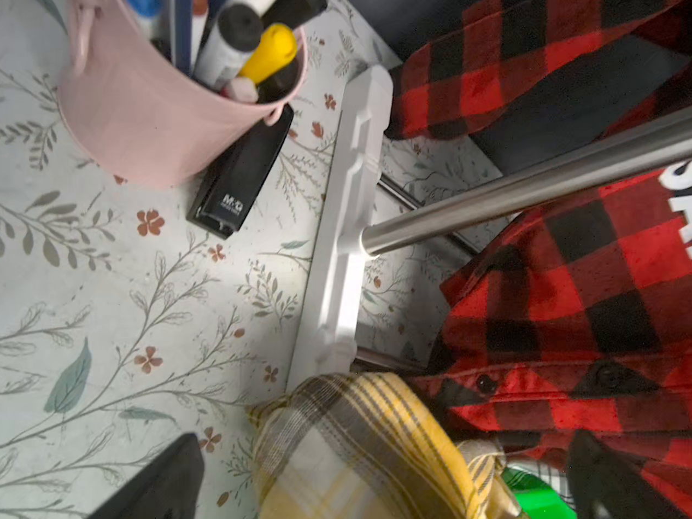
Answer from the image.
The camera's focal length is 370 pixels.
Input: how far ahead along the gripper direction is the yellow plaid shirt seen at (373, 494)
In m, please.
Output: The yellow plaid shirt seen at (373, 494) is 0.046 meters ahead.
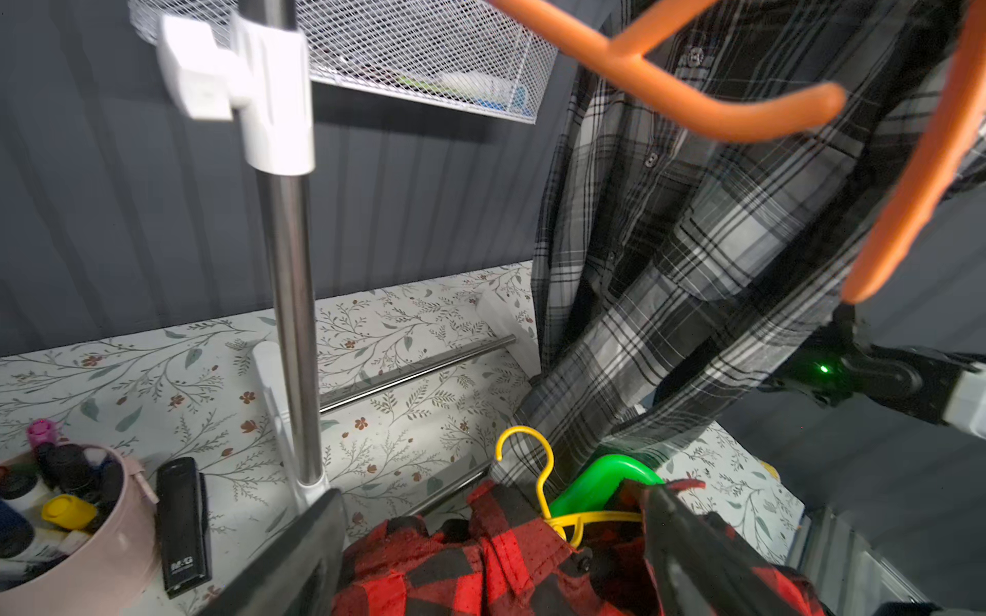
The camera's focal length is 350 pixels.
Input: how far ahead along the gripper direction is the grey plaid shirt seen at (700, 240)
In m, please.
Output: The grey plaid shirt seen at (700, 240) is 0.203 meters ahead.
